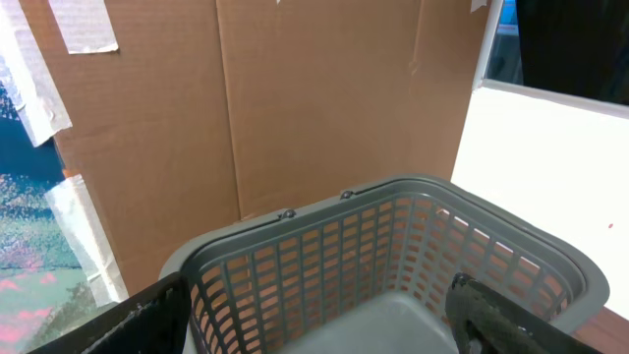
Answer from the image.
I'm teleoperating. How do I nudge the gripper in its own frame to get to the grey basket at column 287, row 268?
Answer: 4.0 cm to the left, 23.3 cm down, 26.8 cm forward
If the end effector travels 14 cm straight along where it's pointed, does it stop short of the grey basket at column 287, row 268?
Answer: yes
